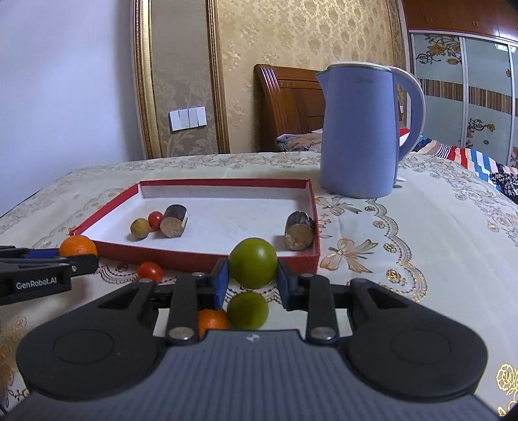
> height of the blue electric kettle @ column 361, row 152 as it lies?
219 mm.
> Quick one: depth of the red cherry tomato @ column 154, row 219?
327 mm.
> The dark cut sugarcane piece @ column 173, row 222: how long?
47 mm.
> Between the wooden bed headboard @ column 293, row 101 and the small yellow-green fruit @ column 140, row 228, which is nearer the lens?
The small yellow-green fruit.
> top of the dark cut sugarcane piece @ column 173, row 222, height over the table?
35 mm.
